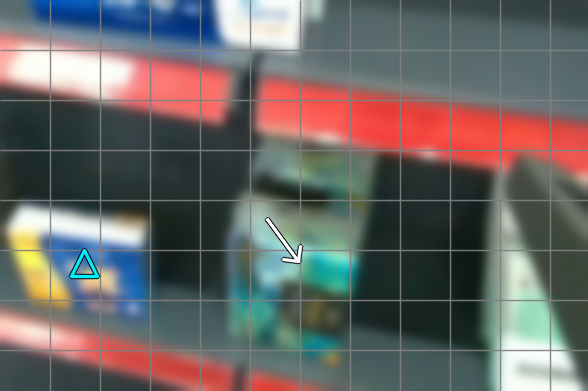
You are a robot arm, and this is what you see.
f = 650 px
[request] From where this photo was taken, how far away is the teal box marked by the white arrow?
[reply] ~659mm
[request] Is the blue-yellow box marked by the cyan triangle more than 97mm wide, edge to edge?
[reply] yes
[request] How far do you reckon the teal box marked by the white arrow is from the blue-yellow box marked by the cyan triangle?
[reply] ~250mm
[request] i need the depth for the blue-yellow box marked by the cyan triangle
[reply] ~743mm
